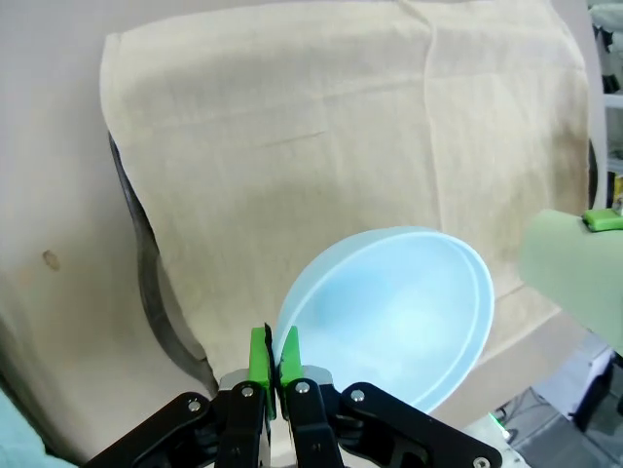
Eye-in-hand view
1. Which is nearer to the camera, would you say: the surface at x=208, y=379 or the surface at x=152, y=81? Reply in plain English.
Going with the surface at x=152, y=81.
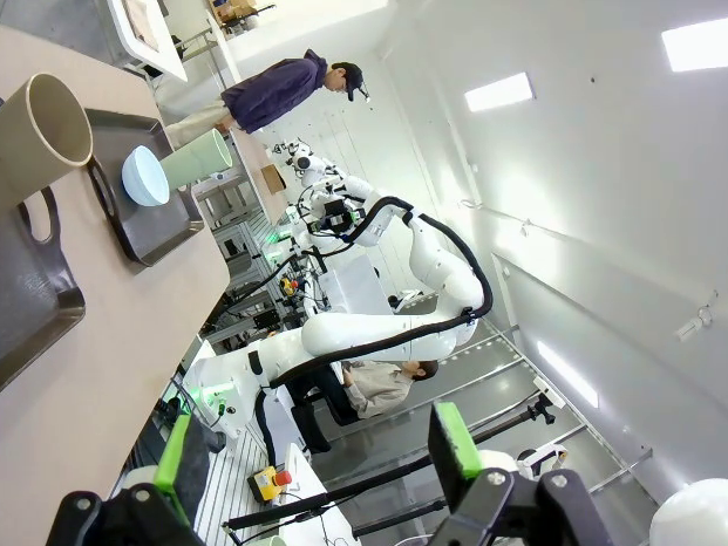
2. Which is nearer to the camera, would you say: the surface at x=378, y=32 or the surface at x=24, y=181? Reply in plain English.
Going with the surface at x=24, y=181.
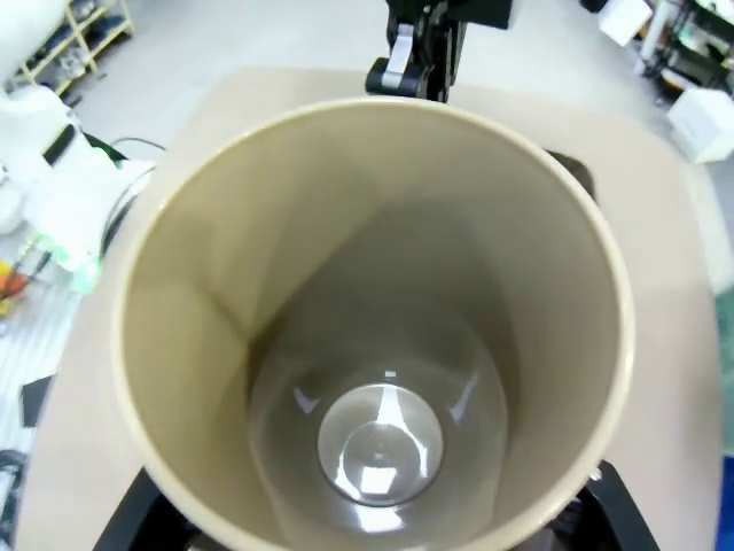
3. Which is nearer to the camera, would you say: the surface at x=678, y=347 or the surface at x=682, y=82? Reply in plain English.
Going with the surface at x=678, y=347.
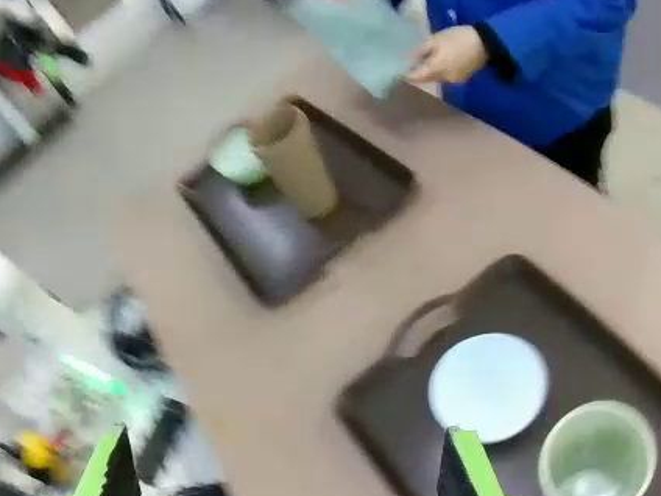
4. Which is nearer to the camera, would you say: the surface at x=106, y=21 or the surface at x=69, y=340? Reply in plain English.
Going with the surface at x=69, y=340.
